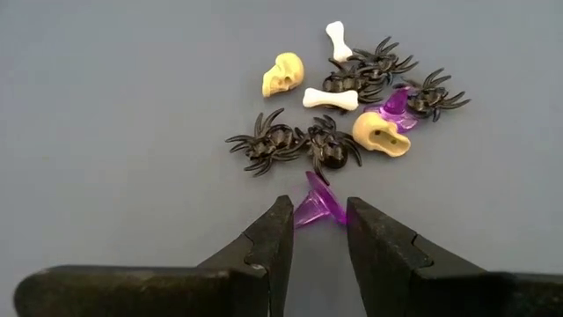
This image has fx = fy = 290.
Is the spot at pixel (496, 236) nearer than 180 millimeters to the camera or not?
Yes.
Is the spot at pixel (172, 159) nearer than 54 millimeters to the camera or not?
No.
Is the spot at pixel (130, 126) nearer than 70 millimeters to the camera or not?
No.
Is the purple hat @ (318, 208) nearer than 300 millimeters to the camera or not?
Yes.
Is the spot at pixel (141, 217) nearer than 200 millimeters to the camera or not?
Yes.
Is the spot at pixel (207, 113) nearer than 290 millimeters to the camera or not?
Yes.
